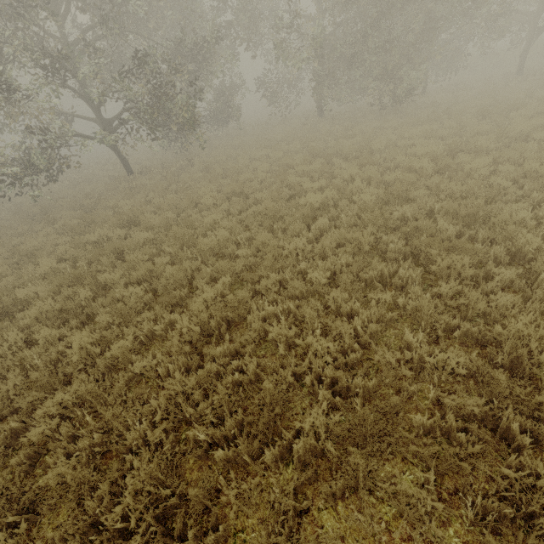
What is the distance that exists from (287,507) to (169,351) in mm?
3073

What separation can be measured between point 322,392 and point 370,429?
64 centimetres

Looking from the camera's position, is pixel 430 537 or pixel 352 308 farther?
pixel 352 308

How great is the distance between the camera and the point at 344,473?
109 inches

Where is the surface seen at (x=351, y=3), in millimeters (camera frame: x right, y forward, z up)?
(3929, 13445, 13256)

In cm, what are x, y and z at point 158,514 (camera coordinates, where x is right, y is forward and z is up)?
(-115, 275, -246)

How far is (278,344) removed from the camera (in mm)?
4012

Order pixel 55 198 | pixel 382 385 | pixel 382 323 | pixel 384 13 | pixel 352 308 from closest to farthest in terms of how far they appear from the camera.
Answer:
1. pixel 382 385
2. pixel 382 323
3. pixel 352 308
4. pixel 384 13
5. pixel 55 198

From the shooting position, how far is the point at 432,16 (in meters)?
15.4

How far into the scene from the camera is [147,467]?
2.71m

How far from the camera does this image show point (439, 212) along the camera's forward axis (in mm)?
6574

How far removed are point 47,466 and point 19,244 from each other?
423 inches

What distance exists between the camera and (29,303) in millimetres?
6828

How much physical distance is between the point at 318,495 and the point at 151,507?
175cm

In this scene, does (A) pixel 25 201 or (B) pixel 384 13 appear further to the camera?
(A) pixel 25 201

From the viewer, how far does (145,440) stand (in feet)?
11.4

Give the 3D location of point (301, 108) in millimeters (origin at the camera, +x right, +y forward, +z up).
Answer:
(3041, 28203, 16966)

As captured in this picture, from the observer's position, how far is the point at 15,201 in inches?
651

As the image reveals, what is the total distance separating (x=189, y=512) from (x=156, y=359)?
2.28 meters

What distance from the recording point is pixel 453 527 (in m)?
2.42

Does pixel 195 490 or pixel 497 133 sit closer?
pixel 195 490

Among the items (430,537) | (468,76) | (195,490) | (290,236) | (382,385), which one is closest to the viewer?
(430,537)

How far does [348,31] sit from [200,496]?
21.3 metres
